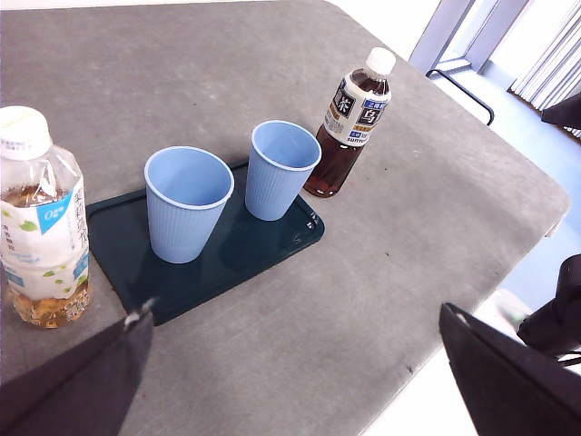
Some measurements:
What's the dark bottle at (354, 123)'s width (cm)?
Something like 6.3 centimeters.
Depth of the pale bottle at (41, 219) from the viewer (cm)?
It's roughly 26.1 centimeters from the lens.
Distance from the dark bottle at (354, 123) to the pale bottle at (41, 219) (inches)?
Estimated: 14.0 inches.
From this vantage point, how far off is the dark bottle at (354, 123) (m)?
0.504 meters, roughly.
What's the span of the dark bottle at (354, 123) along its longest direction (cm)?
22.1 centimeters.
